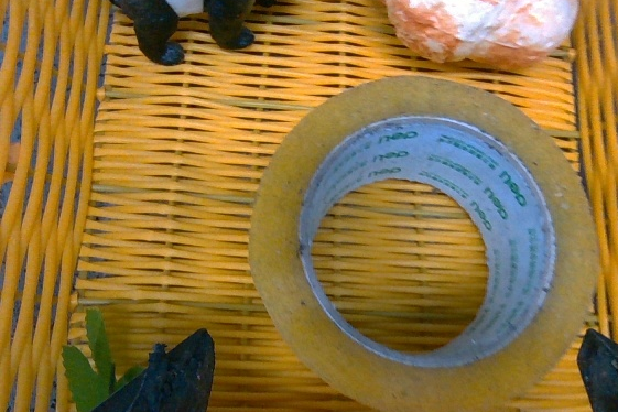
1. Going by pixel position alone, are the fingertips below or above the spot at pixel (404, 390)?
above
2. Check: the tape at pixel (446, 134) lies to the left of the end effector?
no
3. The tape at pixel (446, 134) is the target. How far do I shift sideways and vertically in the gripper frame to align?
right: 2.2 cm, up: 3.0 cm
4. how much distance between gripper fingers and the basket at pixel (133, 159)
14.5 cm
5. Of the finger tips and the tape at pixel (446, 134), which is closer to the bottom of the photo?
the finger tips
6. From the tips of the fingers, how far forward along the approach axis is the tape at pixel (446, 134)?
7.4 cm
